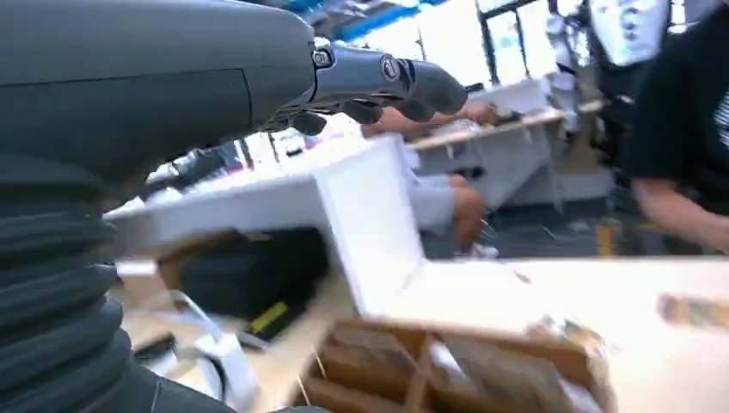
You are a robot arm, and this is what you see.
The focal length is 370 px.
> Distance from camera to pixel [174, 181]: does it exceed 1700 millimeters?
nope
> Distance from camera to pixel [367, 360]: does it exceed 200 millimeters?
yep
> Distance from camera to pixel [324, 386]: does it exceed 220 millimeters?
yep
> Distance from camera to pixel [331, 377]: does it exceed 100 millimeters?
yep
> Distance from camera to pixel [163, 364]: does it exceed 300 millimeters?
yep
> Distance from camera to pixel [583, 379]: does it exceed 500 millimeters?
nope
